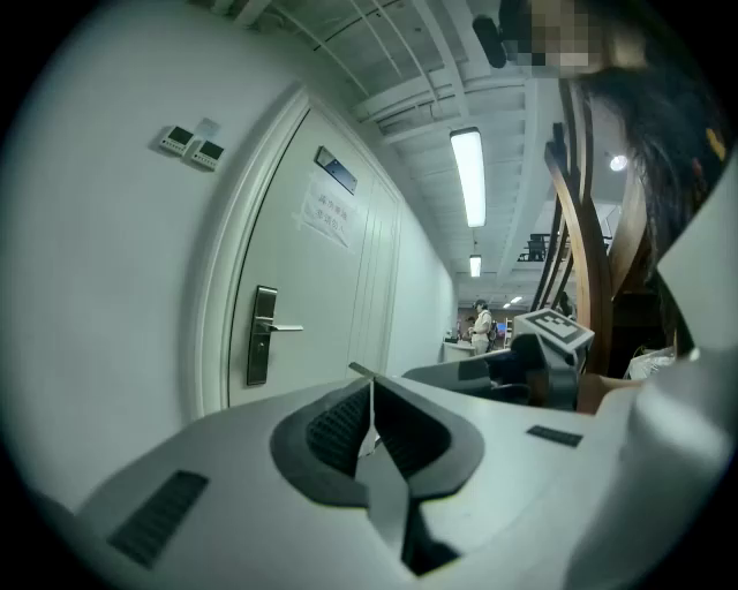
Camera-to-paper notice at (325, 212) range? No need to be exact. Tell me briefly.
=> Its depth is about 736 mm.
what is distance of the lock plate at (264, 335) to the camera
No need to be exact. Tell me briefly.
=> 520 mm.
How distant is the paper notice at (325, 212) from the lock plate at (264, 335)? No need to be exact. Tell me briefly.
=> About 574 mm, straight-line.
